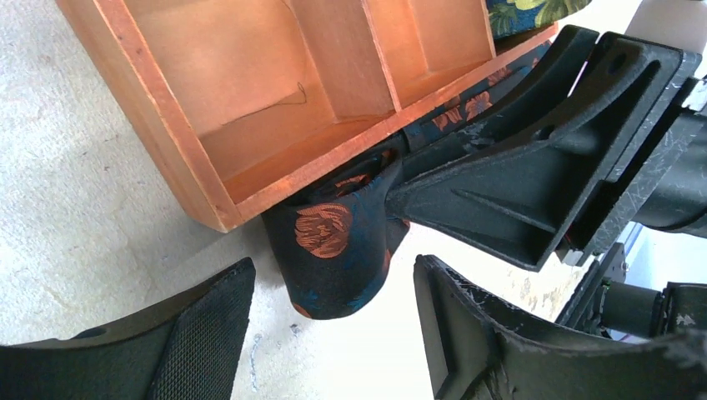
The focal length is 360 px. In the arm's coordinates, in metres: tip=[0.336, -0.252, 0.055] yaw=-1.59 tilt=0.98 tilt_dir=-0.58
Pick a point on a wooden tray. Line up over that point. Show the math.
Wooden tray: pixel (263, 87)
Going straight down, the gripper lands at: (340, 263)
Error right in the picture ~ -0.016 m
Error up in the picture ~ 0.077 m
Picture right, in the arm's axes = (cos(yaw), sin(yaw)) = (cos(-1.59), sin(-1.59)) = (-0.019, -1.000)
Picture up, in the arm's axes = (-sin(yaw), cos(yaw)) = (1.000, -0.019)
Move = error right * picture right + error up * picture up = -0.016 * (-0.019, -1.000) + 0.077 * (1.000, -0.019) = (0.077, 0.015) m
Target = tip + move = (0.336, -0.252) + (0.077, 0.015) = (0.413, -0.237) m
Length of the move = sqrt(0.077**2 + 0.015**2) = 0.078 m
Lined up before moving (within 0.02 m)? 0.078 >= 0.02, so no
